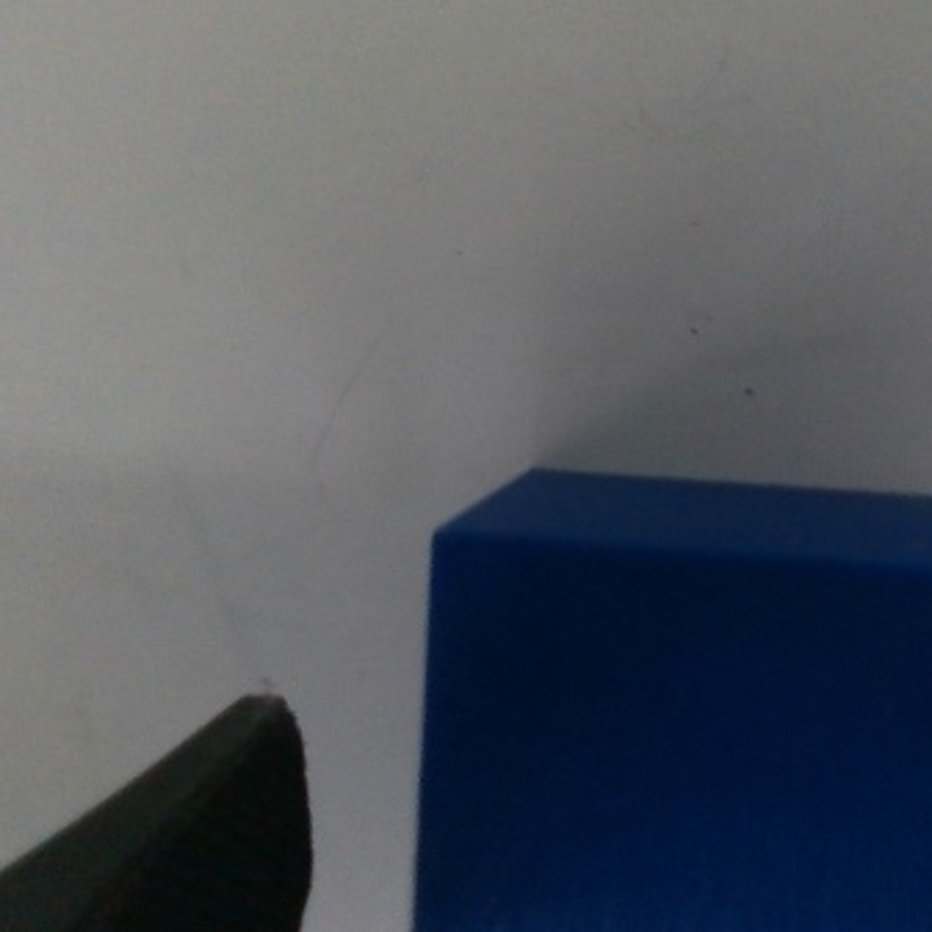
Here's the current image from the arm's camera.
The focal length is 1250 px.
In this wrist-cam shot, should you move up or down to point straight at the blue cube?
up

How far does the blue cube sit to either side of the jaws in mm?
right 4 mm

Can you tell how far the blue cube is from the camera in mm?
about 106 mm

